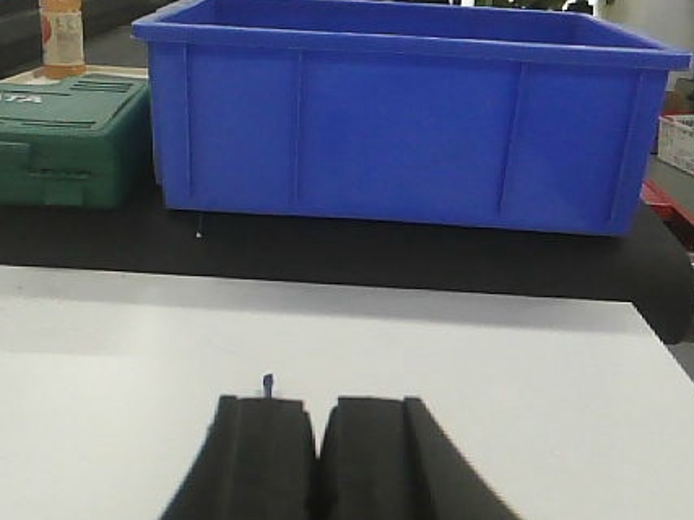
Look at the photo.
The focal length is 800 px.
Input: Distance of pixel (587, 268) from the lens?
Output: ~725 millimeters
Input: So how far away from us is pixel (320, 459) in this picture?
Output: ~102 millimeters
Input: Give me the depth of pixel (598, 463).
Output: ~496 millimeters
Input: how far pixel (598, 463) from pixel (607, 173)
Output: ~308 millimeters
